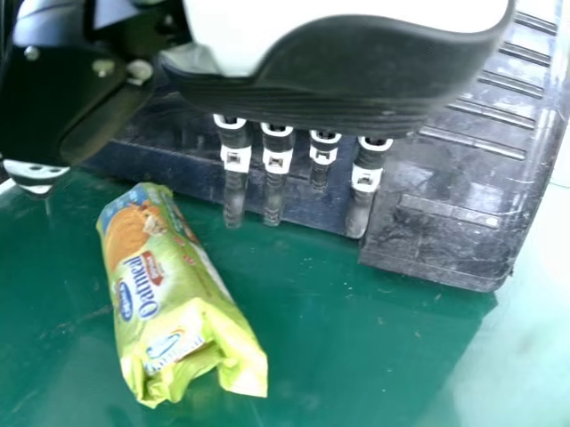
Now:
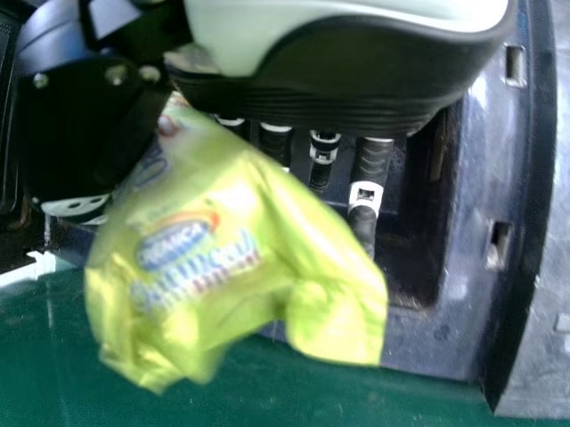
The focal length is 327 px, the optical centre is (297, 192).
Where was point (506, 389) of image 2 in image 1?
[365, 244]
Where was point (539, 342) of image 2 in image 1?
[386, 212]
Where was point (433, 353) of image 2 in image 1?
[321, 212]
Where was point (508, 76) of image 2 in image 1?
hidden
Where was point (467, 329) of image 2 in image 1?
[343, 196]
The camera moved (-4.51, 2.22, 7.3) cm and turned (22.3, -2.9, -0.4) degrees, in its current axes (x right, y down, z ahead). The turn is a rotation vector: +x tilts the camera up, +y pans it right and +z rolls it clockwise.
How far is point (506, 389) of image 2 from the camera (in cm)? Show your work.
Match in image 1: (365, 244)
Lens distortion: too large to triangulate
Depth by eye ≈ 12.2 cm
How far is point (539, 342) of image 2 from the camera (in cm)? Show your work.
Match in image 1: (386, 212)
Lens distortion: too large to triangulate
Depth by eye ≈ 11.7 cm
